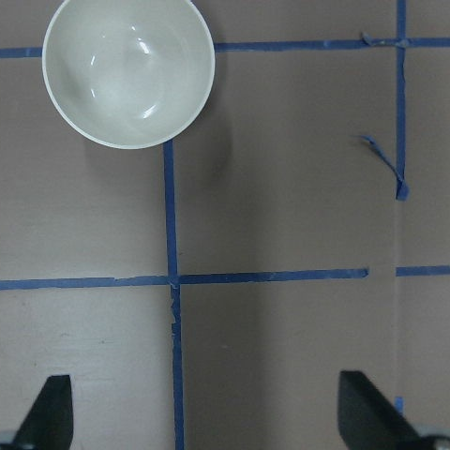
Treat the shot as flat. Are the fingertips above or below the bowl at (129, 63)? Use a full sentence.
The fingertips appear below the bowl at (129, 63) in the shot.
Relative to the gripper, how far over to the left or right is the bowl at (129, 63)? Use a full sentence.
The side-to-side move that centers the gripper on the bowl at (129, 63) is 0.054m left.
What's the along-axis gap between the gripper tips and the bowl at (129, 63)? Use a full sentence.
Looking down the gripper's axis, the fingertips are behind the bowl at (129, 63) by 0.300m.
